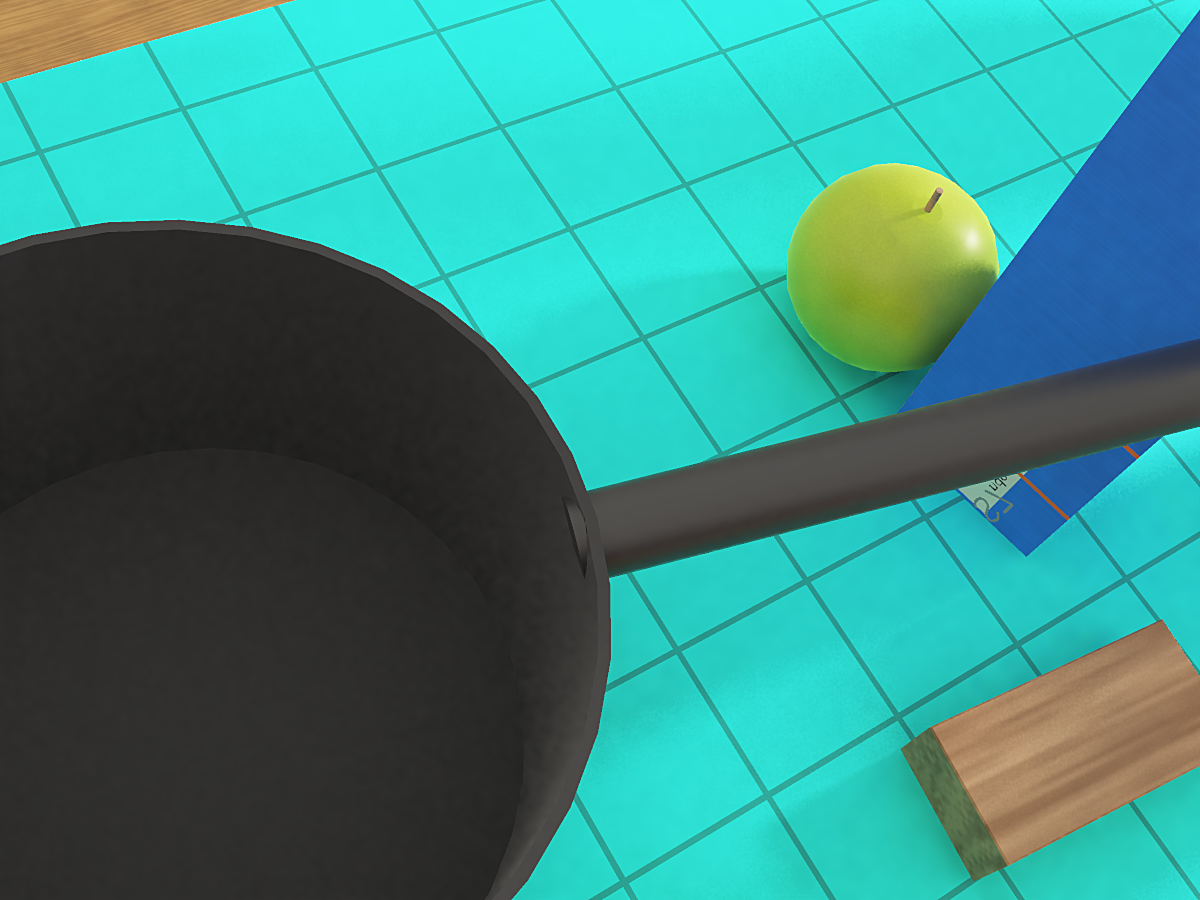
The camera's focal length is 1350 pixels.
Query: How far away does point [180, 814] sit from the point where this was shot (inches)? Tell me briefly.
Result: Its depth is about 14.8 inches.
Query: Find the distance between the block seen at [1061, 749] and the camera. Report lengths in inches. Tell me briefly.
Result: I'd say 16.1 inches.
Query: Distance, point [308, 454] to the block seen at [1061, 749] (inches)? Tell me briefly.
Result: Roughly 9.8 inches in a straight line.
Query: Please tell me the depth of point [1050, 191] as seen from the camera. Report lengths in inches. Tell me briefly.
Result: Estimated at 21.8 inches.
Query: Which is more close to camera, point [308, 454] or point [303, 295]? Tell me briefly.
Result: Point [303, 295] is nearer the lens.
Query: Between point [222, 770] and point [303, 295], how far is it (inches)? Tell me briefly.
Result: roughly 5.4 inches
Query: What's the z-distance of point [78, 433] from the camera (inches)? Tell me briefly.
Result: I'd say 15.8 inches.
